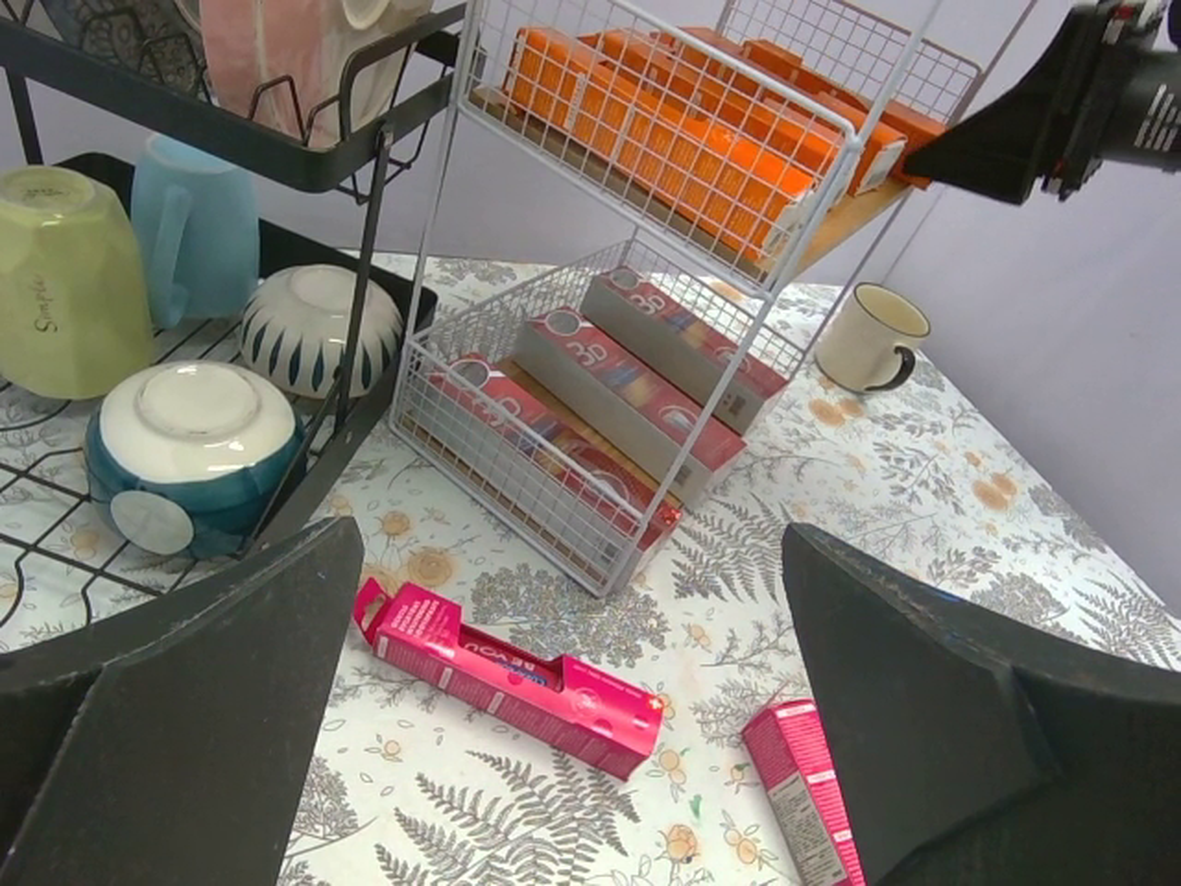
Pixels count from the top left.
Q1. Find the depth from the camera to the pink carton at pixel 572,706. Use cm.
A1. ~38.0 cm

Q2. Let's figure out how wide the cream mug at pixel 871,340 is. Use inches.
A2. ~3.7 in

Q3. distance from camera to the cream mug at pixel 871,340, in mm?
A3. ~730 mm

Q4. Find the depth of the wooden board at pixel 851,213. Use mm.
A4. ~391 mm

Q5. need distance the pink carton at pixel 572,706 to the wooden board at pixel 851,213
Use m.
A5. ~0.304 m

